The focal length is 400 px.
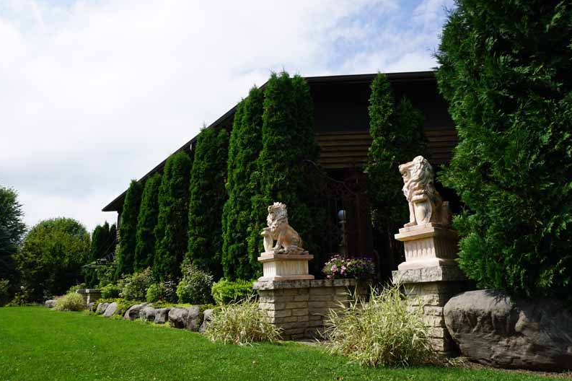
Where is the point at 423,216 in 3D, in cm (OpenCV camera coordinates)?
(189, 36, 544)

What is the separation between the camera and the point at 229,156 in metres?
11.7

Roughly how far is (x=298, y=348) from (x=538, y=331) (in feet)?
11.4

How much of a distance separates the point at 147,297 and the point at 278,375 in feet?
34.3

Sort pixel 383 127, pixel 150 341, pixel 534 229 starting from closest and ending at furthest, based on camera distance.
pixel 534 229 < pixel 150 341 < pixel 383 127

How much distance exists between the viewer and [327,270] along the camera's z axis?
8124 mm

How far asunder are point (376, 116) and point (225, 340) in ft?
21.1

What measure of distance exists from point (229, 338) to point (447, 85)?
17.5 ft

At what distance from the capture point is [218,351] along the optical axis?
605 cm

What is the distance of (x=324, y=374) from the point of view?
444 centimetres

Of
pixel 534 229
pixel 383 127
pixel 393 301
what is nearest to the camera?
pixel 534 229

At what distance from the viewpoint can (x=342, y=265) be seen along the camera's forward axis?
26.0 feet

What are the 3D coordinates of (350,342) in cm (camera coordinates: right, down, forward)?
(85, 202, 526)

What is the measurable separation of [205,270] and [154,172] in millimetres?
8996

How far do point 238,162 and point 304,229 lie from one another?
290cm

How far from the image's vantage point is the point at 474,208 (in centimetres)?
478

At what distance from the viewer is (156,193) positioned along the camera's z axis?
55.4 ft

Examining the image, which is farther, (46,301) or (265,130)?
(46,301)

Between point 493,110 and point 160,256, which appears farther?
point 160,256

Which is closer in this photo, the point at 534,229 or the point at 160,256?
the point at 534,229

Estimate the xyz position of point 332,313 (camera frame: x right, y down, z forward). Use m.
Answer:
(0.74, 1.96, 6.31)

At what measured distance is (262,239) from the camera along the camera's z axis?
967 centimetres

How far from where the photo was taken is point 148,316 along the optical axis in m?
11.3
